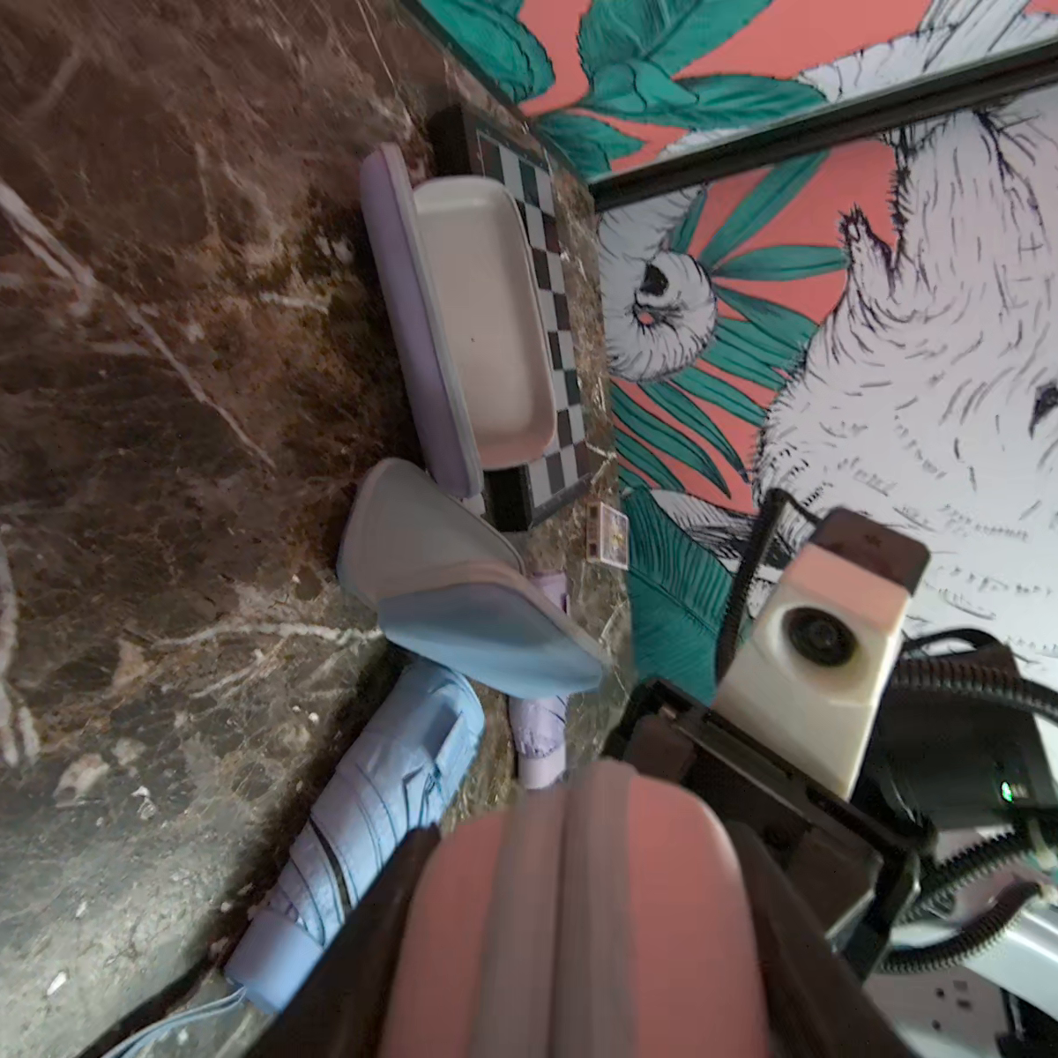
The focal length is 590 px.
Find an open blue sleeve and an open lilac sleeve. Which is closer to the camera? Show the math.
Open blue sleeve: pixel (462, 584), depth ~ 27.0 cm
Open lilac sleeve: pixel (423, 306), depth ~ 30.5 cm
Comparison: 27.0 < 30.5
Answer: open blue sleeve
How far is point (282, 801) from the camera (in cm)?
27.5
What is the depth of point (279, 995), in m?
0.06
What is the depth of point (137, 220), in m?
0.23
